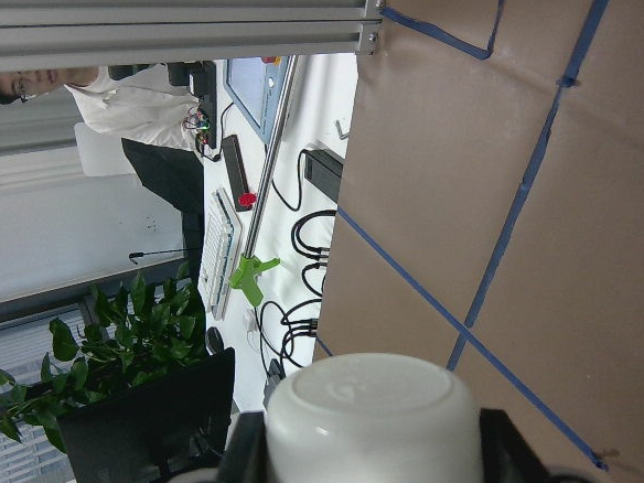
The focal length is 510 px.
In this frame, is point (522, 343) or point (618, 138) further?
point (522, 343)

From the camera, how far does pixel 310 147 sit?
2.704 feet

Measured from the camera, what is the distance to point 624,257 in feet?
1.151

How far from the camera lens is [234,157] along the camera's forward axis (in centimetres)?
109.4

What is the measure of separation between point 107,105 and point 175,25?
1108mm

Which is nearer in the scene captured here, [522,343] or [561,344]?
[561,344]

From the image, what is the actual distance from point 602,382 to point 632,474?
7.4 centimetres

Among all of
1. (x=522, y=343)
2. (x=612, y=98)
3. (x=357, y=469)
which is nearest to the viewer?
(x=357, y=469)

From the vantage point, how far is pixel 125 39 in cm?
38.7

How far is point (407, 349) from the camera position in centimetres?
59.9

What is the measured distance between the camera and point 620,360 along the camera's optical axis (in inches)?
14.57

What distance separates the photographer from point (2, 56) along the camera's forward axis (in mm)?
354

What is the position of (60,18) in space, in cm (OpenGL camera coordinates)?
(-18.1, 15.4, -36.0)

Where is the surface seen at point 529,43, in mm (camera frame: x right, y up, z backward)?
(153, 146, -377)

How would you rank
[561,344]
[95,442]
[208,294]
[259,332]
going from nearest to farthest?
[561,344] → [95,442] → [259,332] → [208,294]

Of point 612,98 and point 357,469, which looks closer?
point 357,469

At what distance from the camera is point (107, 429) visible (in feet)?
2.970

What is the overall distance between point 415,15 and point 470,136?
0.404 feet

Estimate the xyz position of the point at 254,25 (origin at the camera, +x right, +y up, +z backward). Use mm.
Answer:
(-57, 180, -433)

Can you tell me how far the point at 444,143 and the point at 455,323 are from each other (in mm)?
181

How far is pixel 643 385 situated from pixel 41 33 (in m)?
0.490

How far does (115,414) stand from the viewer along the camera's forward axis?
88.8 centimetres

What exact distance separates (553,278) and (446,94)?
7.28 inches
